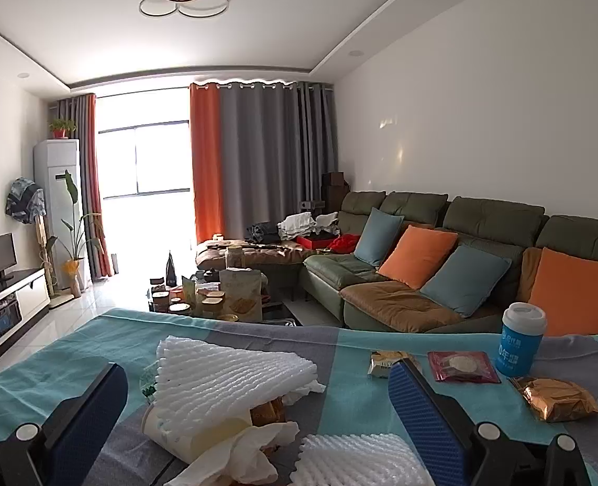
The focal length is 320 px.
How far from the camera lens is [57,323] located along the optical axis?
1886 millimetres

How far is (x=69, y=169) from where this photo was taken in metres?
2.511

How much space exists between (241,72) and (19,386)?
3.350 m

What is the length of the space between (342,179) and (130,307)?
2.342 m

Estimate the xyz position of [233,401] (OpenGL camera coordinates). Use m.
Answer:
(-0.037, -0.093, -0.170)

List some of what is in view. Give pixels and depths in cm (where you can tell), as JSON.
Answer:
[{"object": "tipped paper cup", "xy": [176, 430], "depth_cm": 15.0}, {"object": "small snack pack", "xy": [385, 364]}, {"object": "red sachet", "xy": [461, 367], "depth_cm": 29.2}, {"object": "gold packet", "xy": [561, 398]}]

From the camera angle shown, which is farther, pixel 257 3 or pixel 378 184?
pixel 378 184

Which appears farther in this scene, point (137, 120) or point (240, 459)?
point (137, 120)

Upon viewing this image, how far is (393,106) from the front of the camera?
241.6 cm

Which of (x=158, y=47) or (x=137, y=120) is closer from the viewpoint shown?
(x=158, y=47)

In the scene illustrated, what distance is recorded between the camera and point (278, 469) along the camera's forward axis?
0.575 ft

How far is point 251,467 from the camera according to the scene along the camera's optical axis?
5.89 inches

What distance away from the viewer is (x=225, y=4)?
5.872 ft

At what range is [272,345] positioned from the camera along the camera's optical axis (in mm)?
345

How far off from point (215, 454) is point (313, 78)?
363.9 centimetres

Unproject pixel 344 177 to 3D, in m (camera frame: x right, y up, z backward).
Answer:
(0.487, 0.697, -3.351)

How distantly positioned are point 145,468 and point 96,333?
0.837 feet

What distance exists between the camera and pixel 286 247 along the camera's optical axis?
97.94 inches
